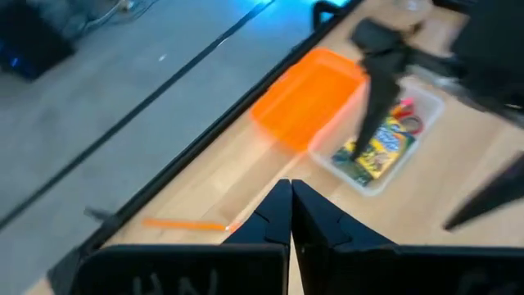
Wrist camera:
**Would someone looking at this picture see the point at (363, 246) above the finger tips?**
Nope

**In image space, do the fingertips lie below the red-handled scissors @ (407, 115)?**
Yep

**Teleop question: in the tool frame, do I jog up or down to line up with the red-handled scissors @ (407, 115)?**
Down

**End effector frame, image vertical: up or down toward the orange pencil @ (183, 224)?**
Down

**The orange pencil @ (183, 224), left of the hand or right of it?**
Left

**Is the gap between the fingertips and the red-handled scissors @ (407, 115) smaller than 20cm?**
Nope

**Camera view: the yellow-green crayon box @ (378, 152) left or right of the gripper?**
Right

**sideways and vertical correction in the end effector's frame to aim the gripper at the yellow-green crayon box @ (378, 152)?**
Right by 16.7cm, down by 8.8cm

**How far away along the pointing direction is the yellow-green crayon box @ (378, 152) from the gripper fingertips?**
29.0cm

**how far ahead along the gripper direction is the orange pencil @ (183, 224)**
28.7cm

